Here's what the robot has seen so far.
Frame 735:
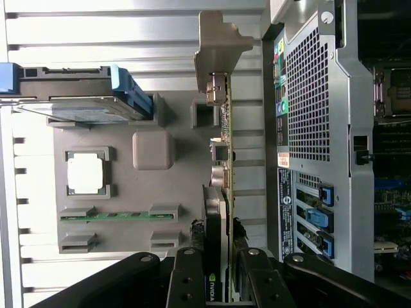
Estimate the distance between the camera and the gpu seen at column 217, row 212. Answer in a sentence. In this image, the depth of the gpu seen at column 217, row 212 is roughly 13.6 centimetres.
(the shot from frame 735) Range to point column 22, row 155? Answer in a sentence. The distance between the lens and point column 22, row 155 is 33.0 centimetres.
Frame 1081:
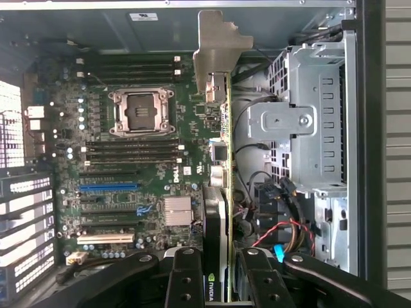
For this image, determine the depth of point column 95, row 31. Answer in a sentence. The picture puts point column 95, row 31 at a depth of 31.7 centimetres.
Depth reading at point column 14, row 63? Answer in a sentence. From the lens, point column 14, row 63 is about 31.9 centimetres away.
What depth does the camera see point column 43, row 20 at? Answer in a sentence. The z-distance from the camera to point column 43, row 20 is 27.4 centimetres.
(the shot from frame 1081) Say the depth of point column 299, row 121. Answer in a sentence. The distance between the lens and point column 299, row 121 is 32.8 centimetres.
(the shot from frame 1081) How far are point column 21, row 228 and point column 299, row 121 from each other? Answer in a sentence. distance from point column 21, row 228 to point column 299, row 121 is roughly 38.5 centimetres
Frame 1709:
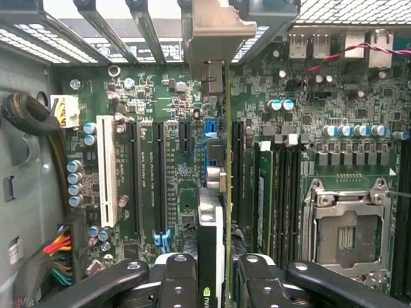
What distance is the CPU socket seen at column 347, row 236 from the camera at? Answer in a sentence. The range from the camera to the CPU socket seen at column 347, row 236 is 23.9 centimetres.
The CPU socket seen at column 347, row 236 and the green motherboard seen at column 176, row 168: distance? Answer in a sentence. The actual distance between the CPU socket seen at column 347, row 236 and the green motherboard seen at column 176, row 168 is close to 15.7 centimetres.
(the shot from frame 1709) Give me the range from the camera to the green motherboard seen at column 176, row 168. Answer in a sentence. The range from the camera to the green motherboard seen at column 176, row 168 is 22.5 centimetres.
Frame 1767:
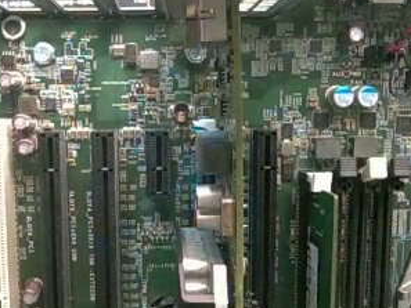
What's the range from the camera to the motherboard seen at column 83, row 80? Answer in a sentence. From the viewpoint of this photo, the motherboard seen at column 83, row 80 is 20.9 centimetres away.
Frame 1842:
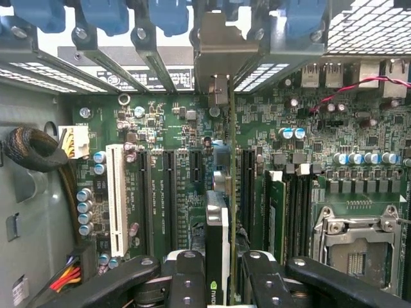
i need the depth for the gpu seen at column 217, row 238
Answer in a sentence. Measured from the camera, the gpu seen at column 217, row 238 is 12.2 centimetres away.
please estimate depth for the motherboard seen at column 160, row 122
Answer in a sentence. From the lens, the motherboard seen at column 160, row 122 is about 19.8 centimetres away.
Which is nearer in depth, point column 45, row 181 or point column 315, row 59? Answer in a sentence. In this photo, of point column 45, row 181 and point column 315, row 59, the one closer to the camera is point column 315, row 59.
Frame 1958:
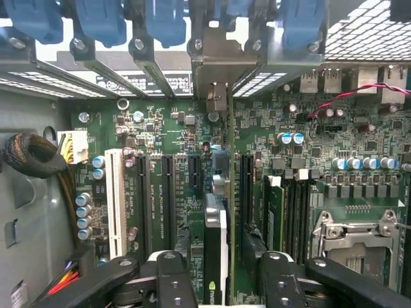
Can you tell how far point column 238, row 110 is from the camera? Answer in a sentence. The distance between the camera and point column 238, row 110 comes out to 19.9 centimetres.
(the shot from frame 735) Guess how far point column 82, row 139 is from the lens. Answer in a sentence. In camera coordinates, point column 82, row 139 has a depth of 32.3 centimetres.
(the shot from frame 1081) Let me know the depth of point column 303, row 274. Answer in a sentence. Measured from the camera, point column 303, row 274 is 9.2 centimetres away.
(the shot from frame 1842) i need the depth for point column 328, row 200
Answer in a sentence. From where the picture was taken, point column 328, row 200 is about 20.8 centimetres away.
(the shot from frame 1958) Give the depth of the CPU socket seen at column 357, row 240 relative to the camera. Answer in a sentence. The camera is separated from the CPU socket seen at column 357, row 240 by 20.8 centimetres.
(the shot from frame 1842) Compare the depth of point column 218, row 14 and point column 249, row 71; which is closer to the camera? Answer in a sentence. Between point column 218, row 14 and point column 249, row 71, the one closer to the camera is point column 218, row 14.
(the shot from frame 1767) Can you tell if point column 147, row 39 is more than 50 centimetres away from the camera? No
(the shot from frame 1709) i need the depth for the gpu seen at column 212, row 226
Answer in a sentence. Measured from the camera, the gpu seen at column 212, row 226 is 12.0 centimetres away.
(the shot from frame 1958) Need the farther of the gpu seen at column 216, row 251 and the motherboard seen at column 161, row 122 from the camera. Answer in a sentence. From the camera's viewpoint, the farther of the gpu seen at column 216, row 251 and the motherboard seen at column 161, row 122 is the motherboard.
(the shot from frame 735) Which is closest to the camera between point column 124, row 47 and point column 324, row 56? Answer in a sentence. Between point column 324, row 56 and point column 124, row 47, the nearer to the camera turns out to be point column 324, row 56.
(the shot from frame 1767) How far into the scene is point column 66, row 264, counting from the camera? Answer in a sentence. The distance from the camera to point column 66, row 264 is 21.3 centimetres.
